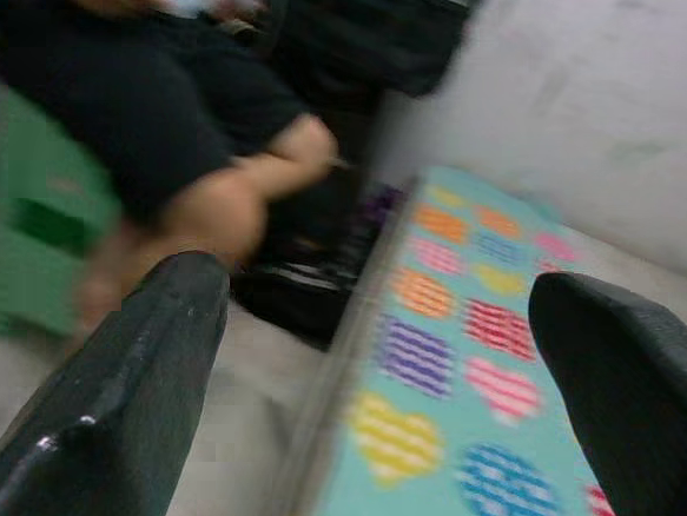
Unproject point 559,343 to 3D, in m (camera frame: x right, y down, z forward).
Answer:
(0.042, 0.017, 0.092)

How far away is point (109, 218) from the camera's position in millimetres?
848

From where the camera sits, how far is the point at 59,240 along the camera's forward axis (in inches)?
34.86

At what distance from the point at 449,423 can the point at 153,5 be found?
26.94 inches

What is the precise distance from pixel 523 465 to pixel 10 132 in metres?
0.95

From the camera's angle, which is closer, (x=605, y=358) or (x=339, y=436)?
(x=605, y=358)

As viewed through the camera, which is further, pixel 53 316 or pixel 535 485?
pixel 53 316

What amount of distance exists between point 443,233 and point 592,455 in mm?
991

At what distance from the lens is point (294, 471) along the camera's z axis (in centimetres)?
56.5

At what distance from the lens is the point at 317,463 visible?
20.25 inches

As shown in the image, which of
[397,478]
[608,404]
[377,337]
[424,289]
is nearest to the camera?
[608,404]

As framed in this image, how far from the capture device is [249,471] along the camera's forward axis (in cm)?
92.1

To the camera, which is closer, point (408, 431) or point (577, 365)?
point (577, 365)

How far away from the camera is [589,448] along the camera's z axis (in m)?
0.08

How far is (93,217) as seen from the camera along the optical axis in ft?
2.82

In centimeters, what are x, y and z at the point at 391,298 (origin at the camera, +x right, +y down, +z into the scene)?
(7.6, 6.5, 76.5)

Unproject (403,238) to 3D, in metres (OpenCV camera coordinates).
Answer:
(0.119, -0.038, 0.962)

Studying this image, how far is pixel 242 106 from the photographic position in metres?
0.89

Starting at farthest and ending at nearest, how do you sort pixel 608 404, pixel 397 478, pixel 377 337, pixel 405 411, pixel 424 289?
pixel 424 289, pixel 377 337, pixel 405 411, pixel 397 478, pixel 608 404

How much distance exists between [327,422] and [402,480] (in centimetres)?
12.0

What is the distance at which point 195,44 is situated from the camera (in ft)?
2.76

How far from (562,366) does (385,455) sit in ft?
1.50

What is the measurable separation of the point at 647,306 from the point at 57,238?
3.254 ft
